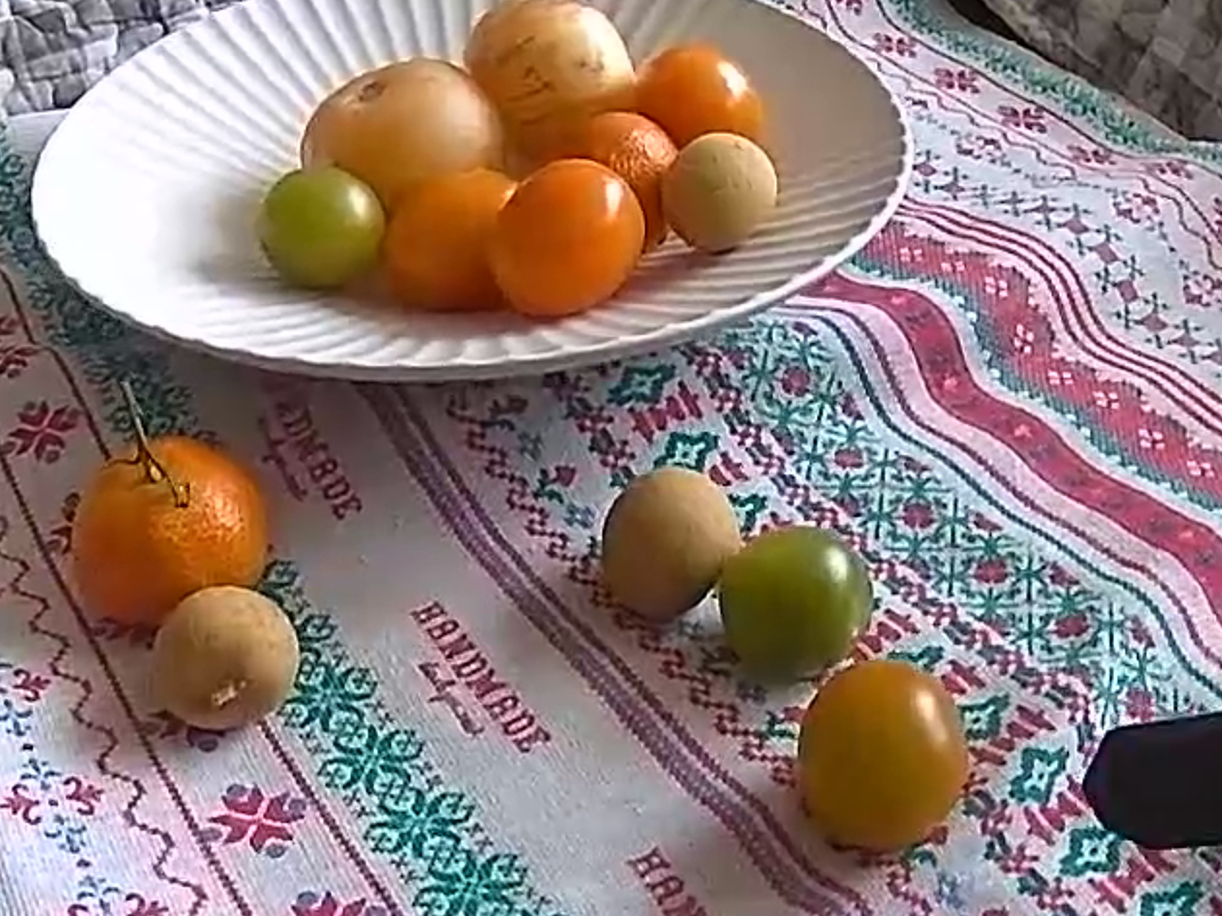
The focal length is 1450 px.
Operator: Reading the objects left to right like words in a sentence, does the green fruit @ <794, 605> come after or before the mandarin @ <171, 531>?
Robot: after
Operator: Which side of the orange-yellow fruit @ <878, 752> would I tap, left or right as seen in the image, to move it farther from the mandarin @ <171, 531>?
Robot: left
Operator: Which way should a wrist camera swing, right or left, to re-center its view from the orange-yellow fruit @ <878, 752> to the tan ball?
Robot: left
